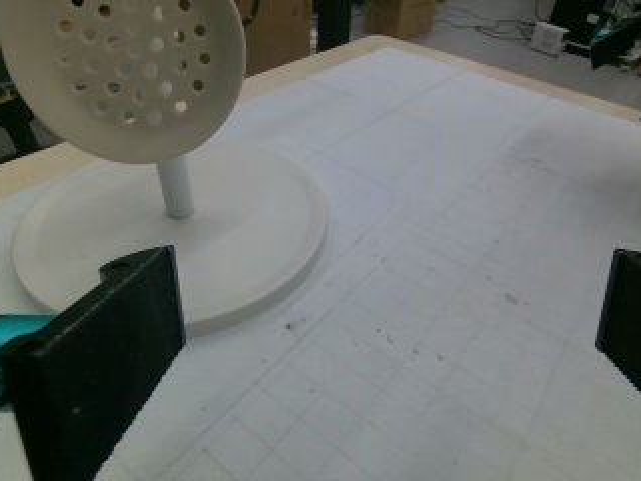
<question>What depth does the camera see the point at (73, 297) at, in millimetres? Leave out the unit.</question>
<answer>253</answer>
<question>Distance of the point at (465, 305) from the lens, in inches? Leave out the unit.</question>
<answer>10.8</answer>
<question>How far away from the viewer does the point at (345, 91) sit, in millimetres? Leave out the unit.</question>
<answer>524</answer>
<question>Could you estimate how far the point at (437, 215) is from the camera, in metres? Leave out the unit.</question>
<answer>0.345</answer>
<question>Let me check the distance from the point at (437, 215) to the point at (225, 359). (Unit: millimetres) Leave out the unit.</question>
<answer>200</answer>
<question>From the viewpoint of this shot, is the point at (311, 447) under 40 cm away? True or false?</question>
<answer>true</answer>
